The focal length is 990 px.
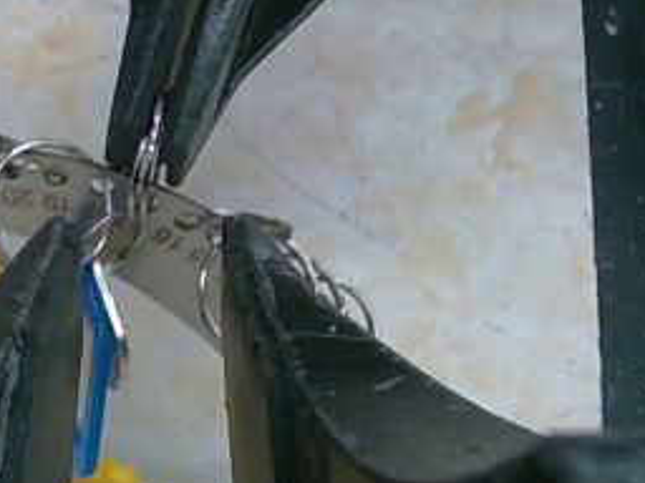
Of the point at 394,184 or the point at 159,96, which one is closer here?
the point at 159,96

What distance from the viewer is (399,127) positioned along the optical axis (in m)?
0.377

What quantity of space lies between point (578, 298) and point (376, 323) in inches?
2.66

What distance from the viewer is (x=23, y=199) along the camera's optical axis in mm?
159

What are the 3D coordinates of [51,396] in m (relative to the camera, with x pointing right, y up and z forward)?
(-0.028, -0.016, 0.102)

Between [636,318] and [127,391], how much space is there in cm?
17.5

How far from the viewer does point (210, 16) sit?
0.491 feet

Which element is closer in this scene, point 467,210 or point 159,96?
point 159,96

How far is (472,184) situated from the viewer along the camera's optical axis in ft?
1.199

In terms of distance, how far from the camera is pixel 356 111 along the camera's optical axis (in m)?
0.378

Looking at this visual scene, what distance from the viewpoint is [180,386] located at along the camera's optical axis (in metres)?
0.305

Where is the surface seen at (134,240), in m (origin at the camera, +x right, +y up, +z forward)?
(-0.030, 0.000, 0.158)

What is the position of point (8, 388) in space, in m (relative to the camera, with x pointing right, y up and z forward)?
(-0.027, -0.013, 0.084)

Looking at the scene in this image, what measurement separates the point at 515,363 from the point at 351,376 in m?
0.242

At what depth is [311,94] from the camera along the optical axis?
1.250 ft

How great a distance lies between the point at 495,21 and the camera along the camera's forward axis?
417 millimetres

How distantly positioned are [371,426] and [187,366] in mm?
237

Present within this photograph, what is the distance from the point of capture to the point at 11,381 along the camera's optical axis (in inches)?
3.39

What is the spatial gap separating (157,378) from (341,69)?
0.496 ft
